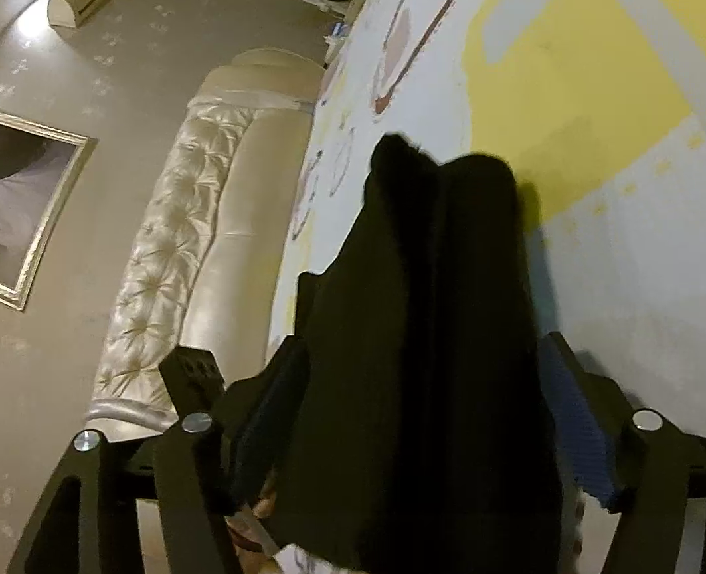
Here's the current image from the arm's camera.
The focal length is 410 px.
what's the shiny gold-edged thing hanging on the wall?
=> a framed picture or mirror
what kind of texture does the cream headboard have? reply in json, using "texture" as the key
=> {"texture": "button-tufted"}
what depth is the point at (x=657, y=68) at
=> 88 mm.
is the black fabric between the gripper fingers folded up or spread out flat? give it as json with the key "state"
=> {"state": "folded up"}
How far is the spot @ (x=444, y=339) from where the picture was taken?
=> 126 mm.
